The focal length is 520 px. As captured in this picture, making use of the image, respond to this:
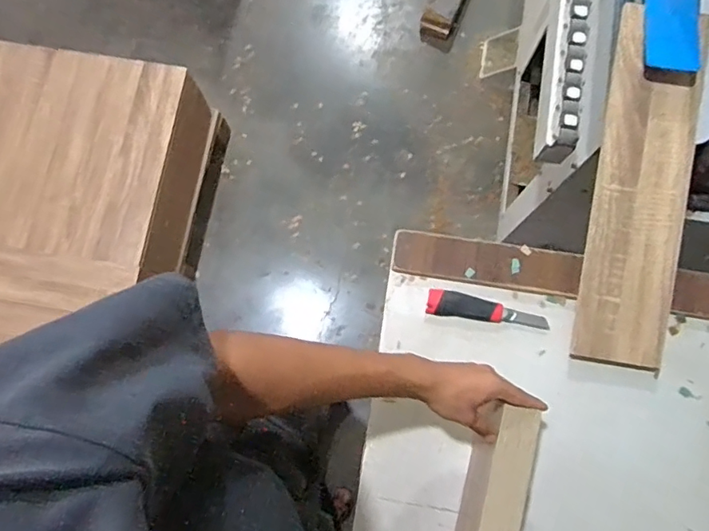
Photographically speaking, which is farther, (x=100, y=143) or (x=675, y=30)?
(x=100, y=143)

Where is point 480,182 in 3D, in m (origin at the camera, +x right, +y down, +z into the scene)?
(0.417, -0.274, 1.712)

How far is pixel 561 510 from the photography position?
81.3 centimetres

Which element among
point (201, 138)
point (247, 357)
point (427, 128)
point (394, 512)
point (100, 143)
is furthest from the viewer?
point (427, 128)

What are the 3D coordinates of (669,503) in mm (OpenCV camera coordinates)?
(499, 378, 799)

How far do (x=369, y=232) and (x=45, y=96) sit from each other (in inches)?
39.26

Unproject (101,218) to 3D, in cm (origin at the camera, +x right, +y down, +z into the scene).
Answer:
(-64.8, -11.7, 132.8)

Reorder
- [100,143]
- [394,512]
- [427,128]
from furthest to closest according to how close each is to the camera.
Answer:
[427,128] → [100,143] → [394,512]

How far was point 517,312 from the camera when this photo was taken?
82.6 centimetres

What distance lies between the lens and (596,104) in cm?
95.0

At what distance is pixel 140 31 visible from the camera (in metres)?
1.957

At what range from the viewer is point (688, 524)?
78.7 centimetres

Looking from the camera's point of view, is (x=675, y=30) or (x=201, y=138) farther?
(x=201, y=138)

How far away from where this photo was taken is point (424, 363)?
2.053 feet

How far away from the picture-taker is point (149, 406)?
271mm

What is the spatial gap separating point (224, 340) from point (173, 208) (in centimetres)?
107.3

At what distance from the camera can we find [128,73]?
144.0 centimetres

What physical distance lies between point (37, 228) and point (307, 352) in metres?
1.106

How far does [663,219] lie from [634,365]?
0.229 m

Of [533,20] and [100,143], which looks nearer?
[100,143]

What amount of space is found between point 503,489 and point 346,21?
1.738 meters

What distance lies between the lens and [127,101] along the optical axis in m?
1.409

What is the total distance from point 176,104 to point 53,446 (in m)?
1.358
